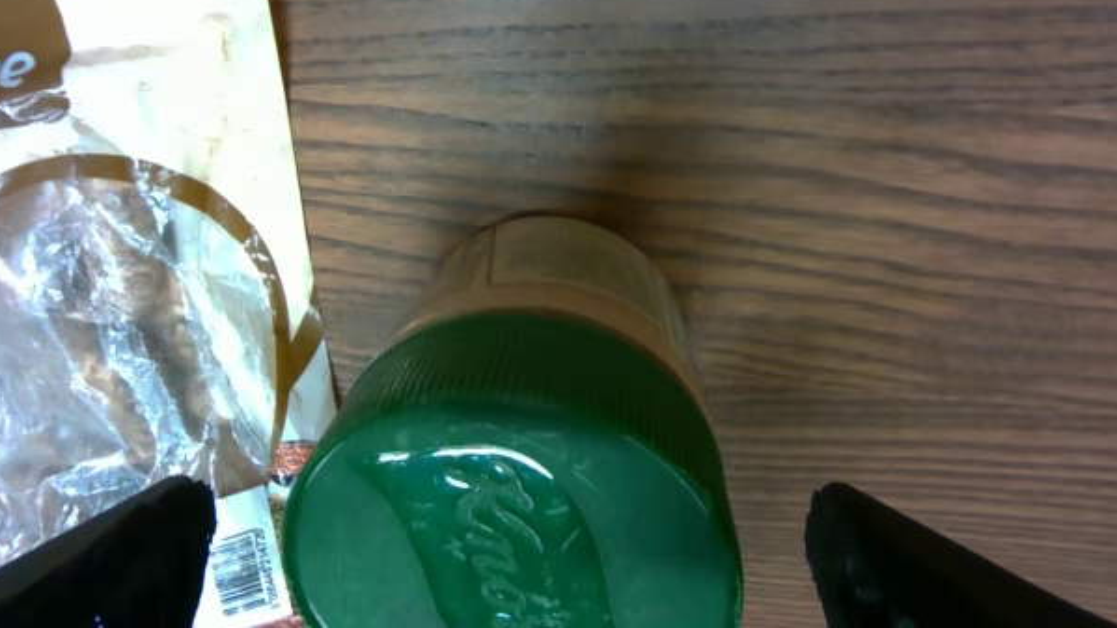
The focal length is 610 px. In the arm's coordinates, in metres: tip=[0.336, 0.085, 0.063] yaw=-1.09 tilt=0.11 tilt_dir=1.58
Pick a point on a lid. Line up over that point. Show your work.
Lid: pixel (510, 500)
Spot straight below the gripper: (519, 512)
Offset right in the picture ≈ 0.000 m
Offset up in the picture ≈ 0.013 m
Picture right, in the arm's axes = (cos(yaw), sin(yaw)) = (cos(-1.09), sin(-1.09)) = (0.462, -0.887)
Picture up, in the arm's axes = (-sin(yaw), cos(yaw)) = (0.887, 0.462)
Move = offset right × picture right + offset up × picture up = 0.000 × (0.462, -0.887) + 0.013 × (0.887, 0.462) = (0.012, 0.006) m
Goal = tip + move = (0.336, 0.085) + (0.012, 0.006) = (0.348, 0.091) m
Length of the move = √(0.012² + 0.006²) = 0.013 m
Lined up to begin with (within 0.02 m)? 0.013 < 0.02, so yes
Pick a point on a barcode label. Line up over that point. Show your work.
Barcode label: pixel (237, 563)
Spot straight below the gripper: (519, 512)
Offset right in the picture ≈ -0.084 m
Offset up in the picture ≈ -0.067 m
Picture right, in the arm's axes = (cos(yaw), sin(yaw)) = (cos(-1.09), sin(-1.09)) = (0.462, -0.887)
Picture up, in the arm's axes = (-sin(yaw), cos(yaw)) = (0.887, 0.462)
Move = offset right × picture right + offset up × picture up = -0.084 × (0.462, -0.887) + (-0.067) × (0.887, 0.462) = (-0.098, 0.044) m
Goal = tip + move = (0.336, 0.085) + (-0.098, 0.044) = (0.238, 0.129) m
Length of the move = √((-0.098)² + 0.044²) = 0.107 m
Lined up to begin with (within 0.02 m)? 0.107 ≥ 0.02, so no
